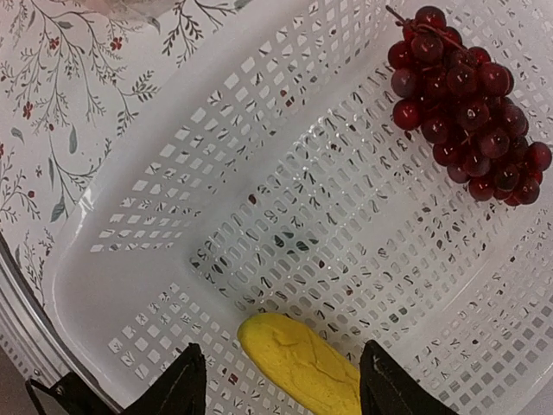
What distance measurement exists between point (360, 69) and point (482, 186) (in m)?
0.119

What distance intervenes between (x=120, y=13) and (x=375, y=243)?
29.8 centimetres

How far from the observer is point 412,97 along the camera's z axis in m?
0.160

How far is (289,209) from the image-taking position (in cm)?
20.9

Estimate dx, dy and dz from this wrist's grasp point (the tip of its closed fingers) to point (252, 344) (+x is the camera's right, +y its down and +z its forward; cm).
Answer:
(-1.8, 4.0, 8.7)

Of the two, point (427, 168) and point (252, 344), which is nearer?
point (252, 344)

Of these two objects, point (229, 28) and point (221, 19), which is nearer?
point (229, 28)

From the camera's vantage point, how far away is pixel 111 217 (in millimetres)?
119

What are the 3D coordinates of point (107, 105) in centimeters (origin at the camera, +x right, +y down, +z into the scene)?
(-14.5, -8.5, 21.2)

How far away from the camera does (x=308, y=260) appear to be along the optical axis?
0.696ft

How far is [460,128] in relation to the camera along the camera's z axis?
0.154m

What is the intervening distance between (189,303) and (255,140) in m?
0.125

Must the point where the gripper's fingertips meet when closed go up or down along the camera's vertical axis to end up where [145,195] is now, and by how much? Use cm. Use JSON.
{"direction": "up", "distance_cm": 5.7}

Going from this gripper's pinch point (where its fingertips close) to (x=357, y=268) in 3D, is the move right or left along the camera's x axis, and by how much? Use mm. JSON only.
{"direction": "right", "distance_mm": 58}

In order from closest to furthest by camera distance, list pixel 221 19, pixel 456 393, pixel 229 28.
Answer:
pixel 229 28, pixel 456 393, pixel 221 19

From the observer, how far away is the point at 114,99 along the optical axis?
0.693 ft

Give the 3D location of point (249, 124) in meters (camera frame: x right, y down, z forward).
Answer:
(-0.016, -0.044, 0.156)

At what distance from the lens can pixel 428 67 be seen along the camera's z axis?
14.9cm

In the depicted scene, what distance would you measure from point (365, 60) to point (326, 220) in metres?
0.123

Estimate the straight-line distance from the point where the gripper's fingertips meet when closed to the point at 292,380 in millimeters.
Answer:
99

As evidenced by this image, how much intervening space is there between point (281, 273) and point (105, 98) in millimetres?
207

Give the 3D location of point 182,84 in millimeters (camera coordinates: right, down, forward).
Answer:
(-37, -48, 105)

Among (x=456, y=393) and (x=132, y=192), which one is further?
(x=456, y=393)

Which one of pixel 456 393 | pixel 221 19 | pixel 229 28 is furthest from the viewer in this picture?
pixel 221 19

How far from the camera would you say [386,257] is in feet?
0.693

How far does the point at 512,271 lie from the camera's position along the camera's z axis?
7.23 inches

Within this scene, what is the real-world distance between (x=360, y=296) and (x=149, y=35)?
0.902 ft
